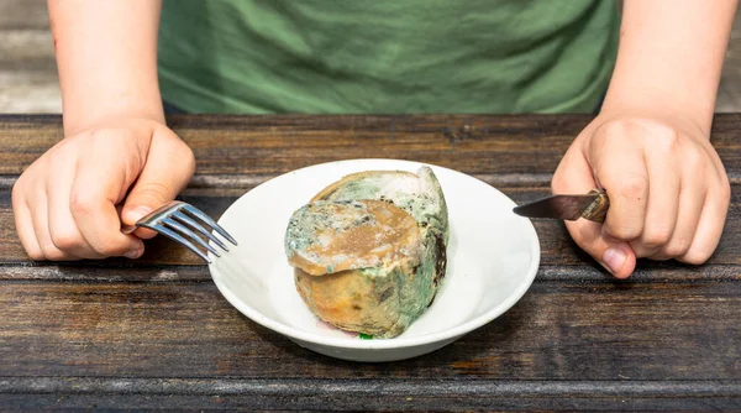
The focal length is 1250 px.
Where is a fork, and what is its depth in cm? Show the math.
Position in the image: (180, 230)
Opposite edges: (142, 217), (236, 244)
Size in pixels = √((236 - 142)² + (244 - 217)²) = 98 px
Physical size ≈ 4.8 cm
Depth = focal length · physical size / size in pixels = 1250 · 4.8 / 98 = 61.2 cm
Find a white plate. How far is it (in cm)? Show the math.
Position in the image: (458, 301)
Opposite edges: (214, 261), (537, 263)
Size in pixels = √((537 - 214)² + (263 - 261)²) = 323 px
Physical size ≈ 15.7 cm
Depth = focal length · physical size / size in pixels = 1250 · 15.7 / 323 = 60.8 cm
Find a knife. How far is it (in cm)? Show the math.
Position in the image: (568, 207)
Opposite edges: (514, 210), (609, 204)
Size in pixels = √((609 - 514)² + (210 - 204)²) = 95 px
Physical size ≈ 4.6 cm
Depth = focal length · physical size / size in pixels = 1250 · 4.6 / 95 = 60.5 cm
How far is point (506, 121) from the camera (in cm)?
77.1
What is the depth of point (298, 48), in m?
0.829
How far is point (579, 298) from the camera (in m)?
0.610
